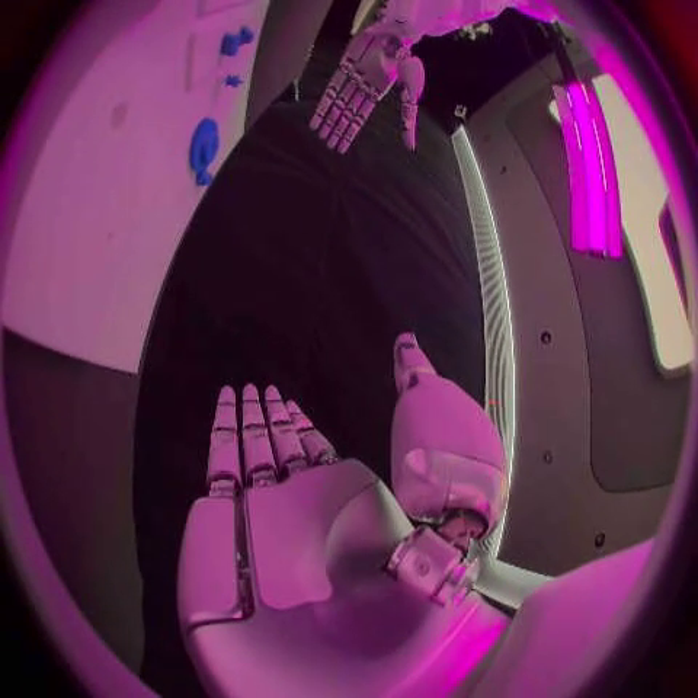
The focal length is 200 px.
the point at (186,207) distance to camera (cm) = 20.9
